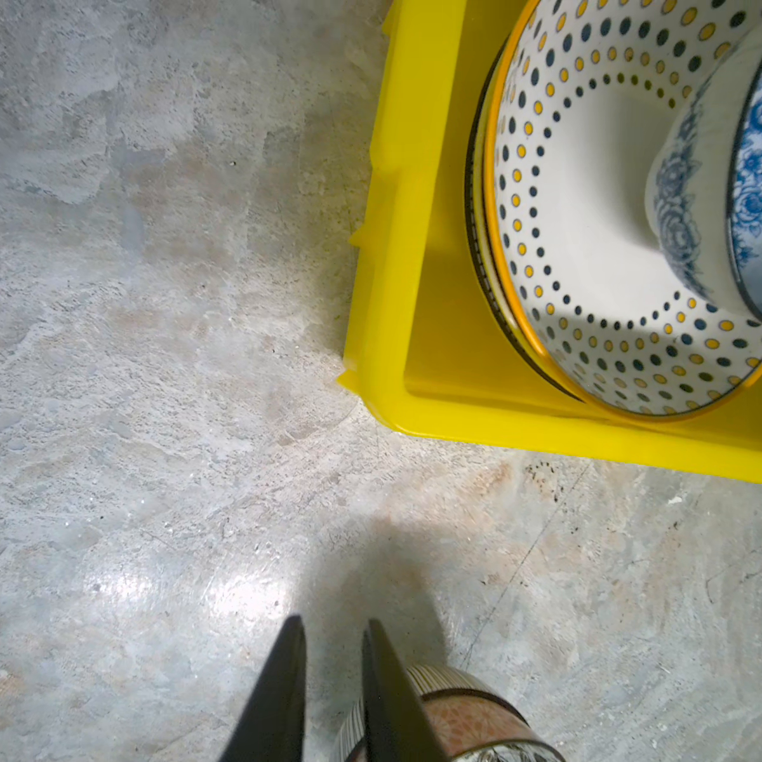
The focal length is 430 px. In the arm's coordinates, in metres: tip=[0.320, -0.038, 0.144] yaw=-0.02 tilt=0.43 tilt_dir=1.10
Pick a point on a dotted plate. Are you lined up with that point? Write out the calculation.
Dotted plate: at (601, 70)
Going straight down, the gripper lands at: (274, 472)
Gap right in the image ≈ 0.157 m
Gap up in the image ≈ 0.188 m
Image right, in the arm's axes = (cos(yaw), sin(yaw)) = (cos(-0.02), sin(-0.02)) = (1.000, -0.020)
Image up, in the arm's axes = (-sin(yaw), cos(yaw)) = (0.020, 1.000)
Move = gap right · image right + gap up · image up = 0.157 · (1.000, -0.020) + 0.188 · (0.020, 1.000) = (0.161, 0.185) m
Target = tip + move = (0.320, -0.038) + (0.161, 0.185) = (0.481, 0.147) m
Distance to move = √(0.161² + 0.185²) = 0.245 m
Lined up (within 0.02 m)? 0.245 ≥ 0.02, so no
